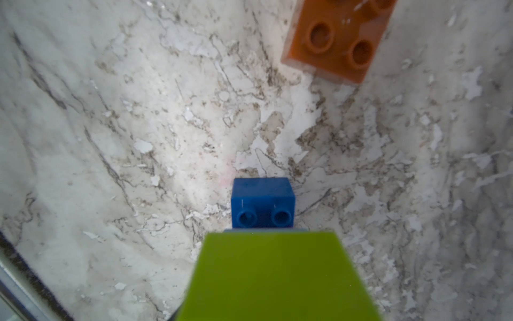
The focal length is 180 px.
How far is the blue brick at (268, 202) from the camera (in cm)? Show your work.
True span ≈ 3.2 cm
Edges: (231, 203), (295, 202)
Apparent span = √((295 - 231)² + (203 - 202)²) = 64 px
Depth = focal length × true span / apparent span = 180 × 3.2 / 64 = 9.0 cm
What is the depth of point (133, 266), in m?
0.121
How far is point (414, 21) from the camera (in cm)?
8.2
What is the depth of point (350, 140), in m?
0.099
